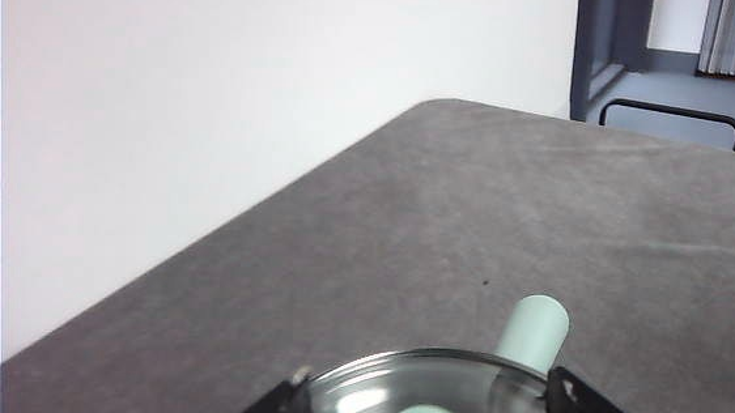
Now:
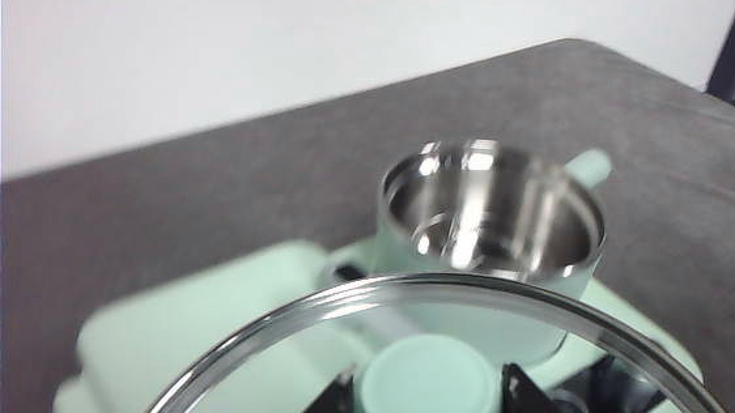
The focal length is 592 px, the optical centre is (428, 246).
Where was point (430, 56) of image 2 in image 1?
[264, 176]
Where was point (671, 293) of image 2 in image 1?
out of view
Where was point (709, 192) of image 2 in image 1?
[658, 254]
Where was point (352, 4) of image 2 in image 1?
[126, 151]
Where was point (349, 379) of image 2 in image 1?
on the gripper
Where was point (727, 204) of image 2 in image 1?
[686, 263]
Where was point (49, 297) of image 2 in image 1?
out of view
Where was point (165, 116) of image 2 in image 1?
out of view
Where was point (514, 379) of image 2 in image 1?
on the gripper
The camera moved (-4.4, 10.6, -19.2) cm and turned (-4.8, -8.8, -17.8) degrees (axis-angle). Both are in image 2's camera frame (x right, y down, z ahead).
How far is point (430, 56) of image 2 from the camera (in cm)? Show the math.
In image 1: (264, 176)
Lens distortion: small
Without the rotation = (264, 176) rotated by (4.8, 8.8, 17.8) degrees = (392, 96)
Shift in y = 96 − 56 = 40 px
Pixels from centre = 96 − 246 = -150 px
Depth = (focal length × move down − pixels from centre × move ahead) ÷ shift = (592 × 10.6 − (-150) × (-19.2)) ÷ 40 = (6275.2 − 2880) ÷ 40 = 3395.2 ÷ 40 = 84.9 cm
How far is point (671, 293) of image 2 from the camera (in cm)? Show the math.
In image 1: out of view, so can't triangulate
Depth by eye ≈ 57.0 cm
